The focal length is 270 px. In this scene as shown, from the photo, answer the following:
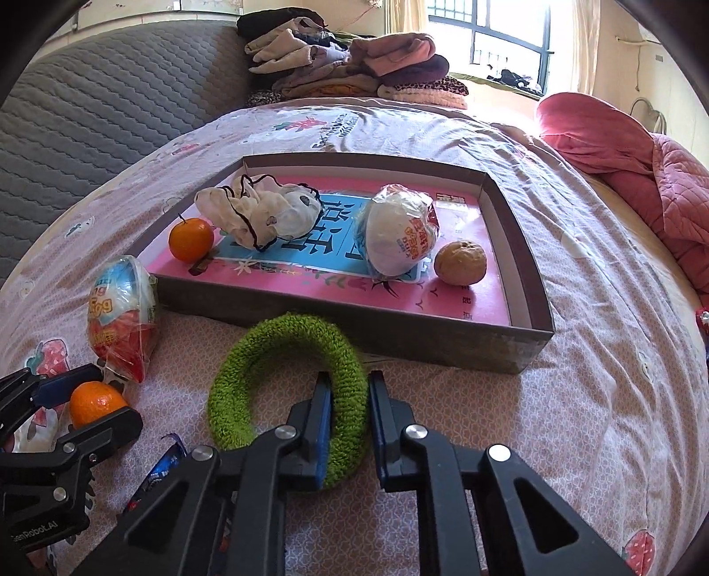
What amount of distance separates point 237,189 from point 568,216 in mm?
371

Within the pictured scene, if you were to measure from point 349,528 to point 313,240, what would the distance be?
0.187 m

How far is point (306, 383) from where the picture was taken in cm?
12.7

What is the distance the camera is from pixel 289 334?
4.71 inches

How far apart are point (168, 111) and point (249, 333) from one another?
101.1cm

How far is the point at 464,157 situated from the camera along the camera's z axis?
0.352 metres

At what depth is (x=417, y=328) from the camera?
12.0 cm

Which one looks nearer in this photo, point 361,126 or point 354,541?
point 354,541

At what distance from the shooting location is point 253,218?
159 millimetres

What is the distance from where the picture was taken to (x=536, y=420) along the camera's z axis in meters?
0.108

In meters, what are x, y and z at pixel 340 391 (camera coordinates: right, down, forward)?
(-0.004, 0.033, 0.105)

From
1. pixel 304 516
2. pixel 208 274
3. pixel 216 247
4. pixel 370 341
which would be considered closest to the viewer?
pixel 304 516

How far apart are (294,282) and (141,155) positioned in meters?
0.847

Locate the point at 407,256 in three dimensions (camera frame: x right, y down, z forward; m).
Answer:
(0.031, -0.030, 0.148)

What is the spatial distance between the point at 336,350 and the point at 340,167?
0.249 meters

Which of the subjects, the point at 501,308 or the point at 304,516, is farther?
the point at 501,308

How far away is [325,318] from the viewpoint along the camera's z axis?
0.418 ft

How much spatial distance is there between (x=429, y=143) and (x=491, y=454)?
0.463 m

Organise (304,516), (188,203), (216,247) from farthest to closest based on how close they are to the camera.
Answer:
(188,203) → (216,247) → (304,516)

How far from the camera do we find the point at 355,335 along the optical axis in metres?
0.132

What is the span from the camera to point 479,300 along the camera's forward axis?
158mm

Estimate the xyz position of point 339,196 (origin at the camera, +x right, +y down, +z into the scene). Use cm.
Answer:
(-1.2, -11.3, 25.5)

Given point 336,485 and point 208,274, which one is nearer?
point 336,485
